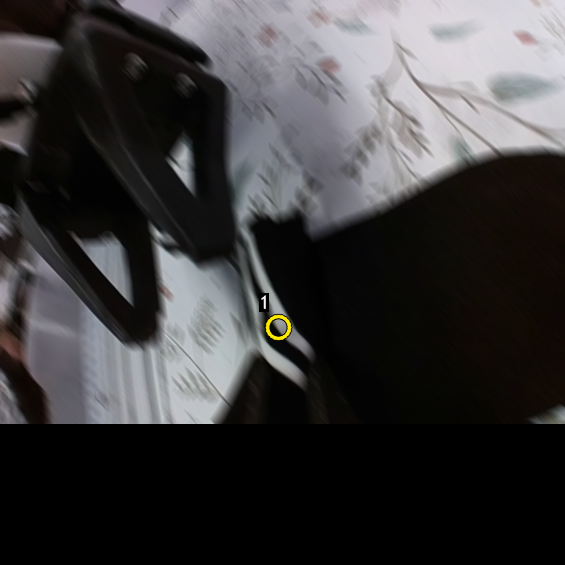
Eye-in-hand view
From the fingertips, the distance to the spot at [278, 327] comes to 1.8cm.
